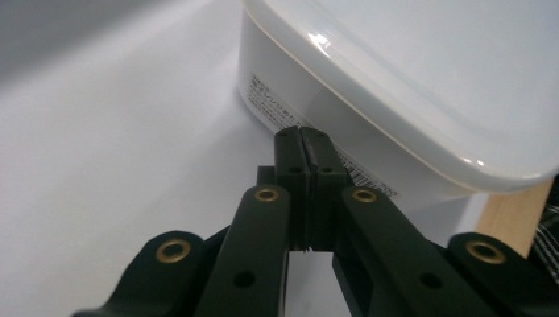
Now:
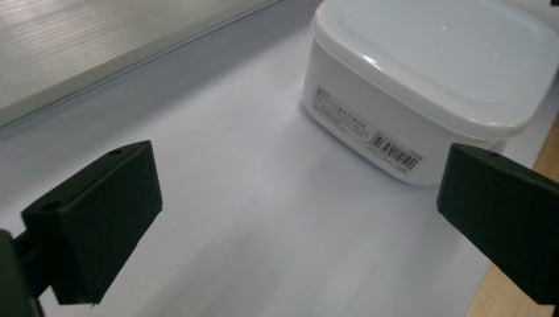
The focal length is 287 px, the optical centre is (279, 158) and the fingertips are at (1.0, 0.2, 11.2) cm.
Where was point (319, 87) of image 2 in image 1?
[255, 77]
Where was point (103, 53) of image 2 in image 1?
out of view
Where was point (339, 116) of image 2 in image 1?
[284, 121]
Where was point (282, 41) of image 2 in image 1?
out of view
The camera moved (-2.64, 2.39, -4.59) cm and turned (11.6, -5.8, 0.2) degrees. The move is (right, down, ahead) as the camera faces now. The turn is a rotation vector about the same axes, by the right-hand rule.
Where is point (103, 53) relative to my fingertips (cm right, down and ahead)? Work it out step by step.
Same point in image 1: out of view, so can't triangulate
Depth by eye ≈ 18.0 cm
Right of the camera ≈ -11.2 cm
Down from the camera ≈ -6.7 cm
Offset = (right, down, depth) - fingertips = (-11.2, -6.7, 18.0) - (1.0, 0.2, 11.2) = (-12.2, -6.9, 6.8) cm
Would closing now pinch that exact spot? no
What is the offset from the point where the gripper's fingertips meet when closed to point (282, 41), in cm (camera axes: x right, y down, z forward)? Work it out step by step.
Same point in image 1: out of view, so can't triangulate
Depth by eye ≈ 23.6 cm
Right of the camera = (x - centre x) * depth / focal length = (282 - 279) * 23.6 / 287 = 0.2 cm
Down from the camera = (y - centre y) * depth / focal length = (41 - 158) * 23.6 / 287 = -9.6 cm
Offset = (right, down, depth) - fingertips = (0.2, -9.6, 23.6) - (1.0, 0.2, 11.2) = (-0.8, -9.8, 12.4) cm
Would closing now pinch that exact spot? no
